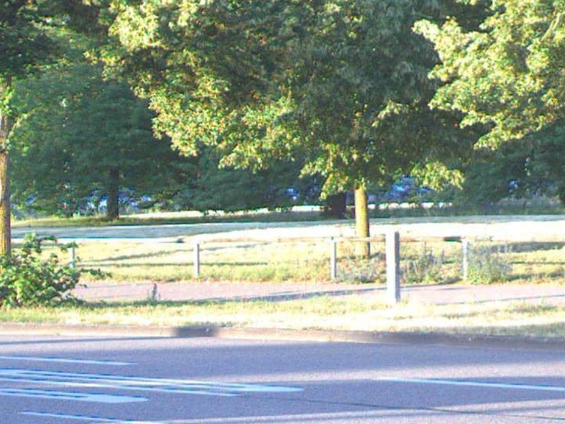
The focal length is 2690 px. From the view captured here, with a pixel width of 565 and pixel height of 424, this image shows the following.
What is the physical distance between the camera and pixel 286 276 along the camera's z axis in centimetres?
4007

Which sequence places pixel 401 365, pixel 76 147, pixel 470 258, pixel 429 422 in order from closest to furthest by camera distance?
pixel 429 422 < pixel 401 365 < pixel 470 258 < pixel 76 147

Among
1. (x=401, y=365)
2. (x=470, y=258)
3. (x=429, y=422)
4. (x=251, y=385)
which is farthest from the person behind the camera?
(x=470, y=258)

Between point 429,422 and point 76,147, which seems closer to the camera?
point 429,422

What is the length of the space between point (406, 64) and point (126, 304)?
703 centimetres

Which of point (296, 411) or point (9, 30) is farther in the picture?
point (9, 30)

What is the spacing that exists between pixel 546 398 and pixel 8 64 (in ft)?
52.3

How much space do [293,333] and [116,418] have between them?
1092cm

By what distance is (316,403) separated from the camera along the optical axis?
19.6 meters

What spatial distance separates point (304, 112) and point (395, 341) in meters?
12.6

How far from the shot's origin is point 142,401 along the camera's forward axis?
19738 mm

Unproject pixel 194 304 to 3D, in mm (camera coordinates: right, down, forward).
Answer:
(-1134, 1190, 34652)

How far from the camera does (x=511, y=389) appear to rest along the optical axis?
21.1 metres

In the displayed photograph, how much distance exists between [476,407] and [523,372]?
3.43m

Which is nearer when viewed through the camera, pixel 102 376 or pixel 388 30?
pixel 102 376

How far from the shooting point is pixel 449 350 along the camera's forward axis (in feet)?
86.1

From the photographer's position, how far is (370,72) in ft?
127

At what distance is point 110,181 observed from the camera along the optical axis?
79.9m

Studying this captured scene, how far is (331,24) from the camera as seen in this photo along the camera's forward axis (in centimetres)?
3452

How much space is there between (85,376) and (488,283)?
52.2 ft

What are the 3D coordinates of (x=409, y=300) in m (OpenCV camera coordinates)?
(1.58, 1.10, 33.50)

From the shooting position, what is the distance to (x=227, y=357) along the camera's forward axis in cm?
2505

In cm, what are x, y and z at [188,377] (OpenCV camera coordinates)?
(-79, 137, 2243)
